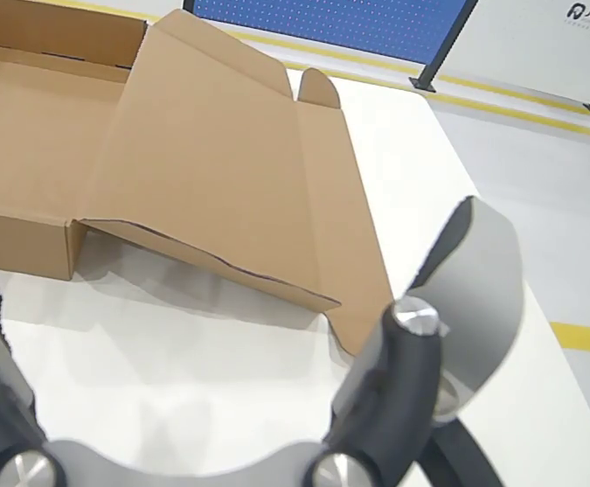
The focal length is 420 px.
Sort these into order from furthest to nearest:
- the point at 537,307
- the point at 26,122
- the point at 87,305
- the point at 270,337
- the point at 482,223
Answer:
the point at 537,307
the point at 26,122
the point at 270,337
the point at 87,305
the point at 482,223

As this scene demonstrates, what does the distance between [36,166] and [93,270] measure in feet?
0.421

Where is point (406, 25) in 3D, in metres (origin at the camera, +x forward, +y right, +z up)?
(2.434, 0.628, 1.221)

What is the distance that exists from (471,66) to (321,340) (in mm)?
2756

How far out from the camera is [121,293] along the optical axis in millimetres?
300

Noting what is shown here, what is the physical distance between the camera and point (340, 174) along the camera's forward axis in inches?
18.51

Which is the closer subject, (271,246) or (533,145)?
(271,246)

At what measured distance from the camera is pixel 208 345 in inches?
11.88

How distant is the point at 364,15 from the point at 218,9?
2.675 ft

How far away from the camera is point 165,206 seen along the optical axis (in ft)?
0.941

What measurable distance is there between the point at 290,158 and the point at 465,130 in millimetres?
2173

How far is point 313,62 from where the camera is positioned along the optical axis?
93.79 inches

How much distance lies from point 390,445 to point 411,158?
501 mm

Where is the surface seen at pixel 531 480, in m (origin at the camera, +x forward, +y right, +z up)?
(0.328, 0.158, -0.160)

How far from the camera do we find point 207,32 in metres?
0.484

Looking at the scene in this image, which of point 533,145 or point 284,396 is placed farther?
point 533,145

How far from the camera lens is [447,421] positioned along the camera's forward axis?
0.304 ft

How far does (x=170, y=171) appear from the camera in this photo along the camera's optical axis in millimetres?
312

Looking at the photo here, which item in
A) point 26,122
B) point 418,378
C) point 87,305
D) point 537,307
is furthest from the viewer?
point 537,307

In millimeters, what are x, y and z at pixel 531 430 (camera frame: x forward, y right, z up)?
(354, 170, -135)

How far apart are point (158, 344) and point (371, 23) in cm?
254.8

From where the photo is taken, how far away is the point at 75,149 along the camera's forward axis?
369mm
